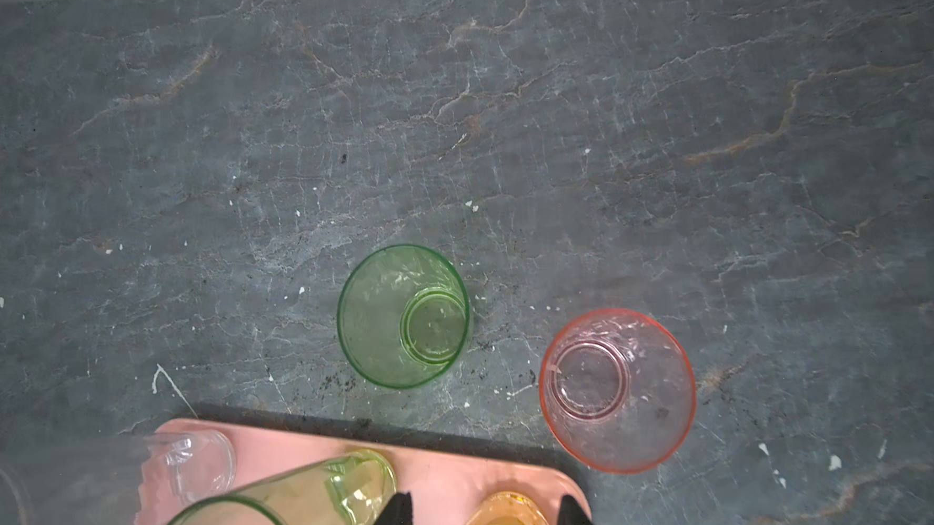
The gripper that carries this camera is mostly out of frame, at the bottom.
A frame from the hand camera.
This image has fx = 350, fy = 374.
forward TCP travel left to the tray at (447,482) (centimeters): 13.4
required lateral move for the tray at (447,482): left
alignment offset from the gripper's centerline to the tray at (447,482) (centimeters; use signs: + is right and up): -2.6, -15.7
